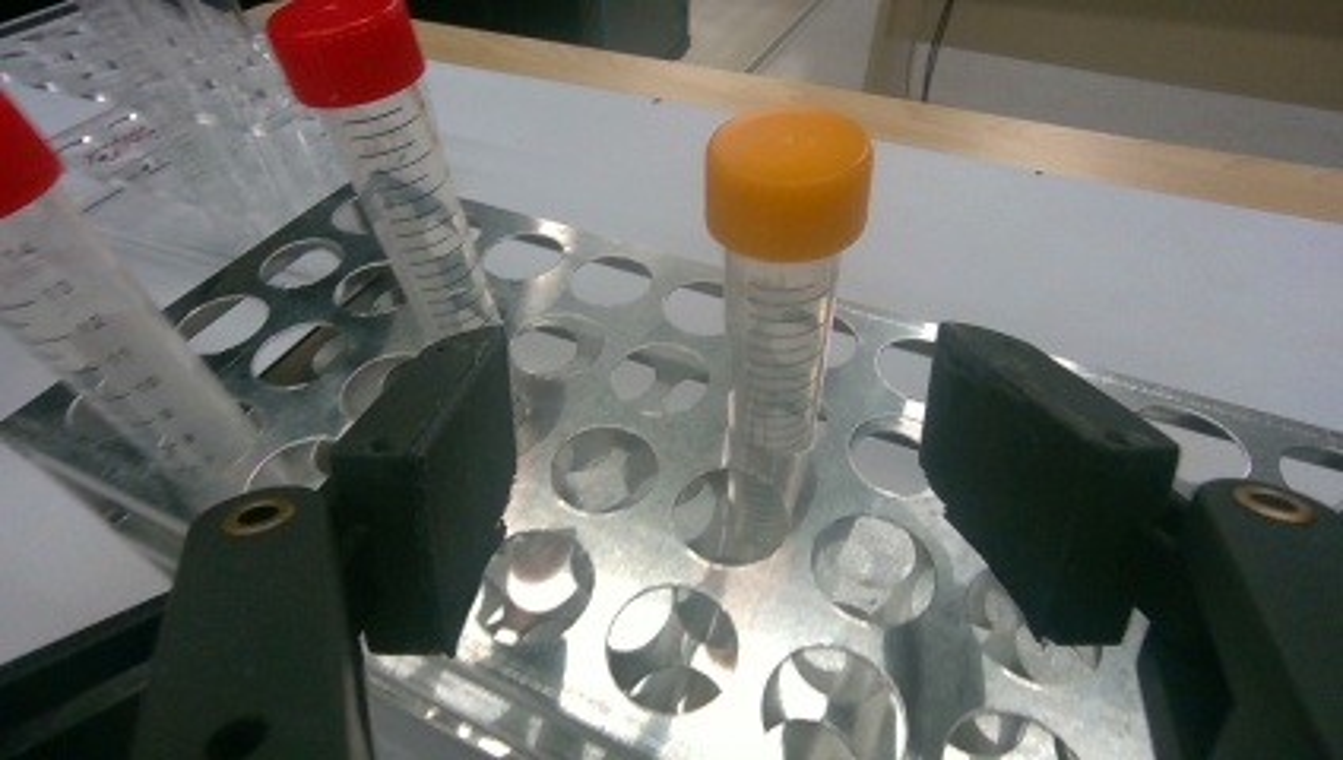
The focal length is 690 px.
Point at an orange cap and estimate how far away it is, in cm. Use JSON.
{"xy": [790, 153], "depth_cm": 8.3}
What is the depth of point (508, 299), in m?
0.151
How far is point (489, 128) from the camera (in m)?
0.367
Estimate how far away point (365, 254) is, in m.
0.163
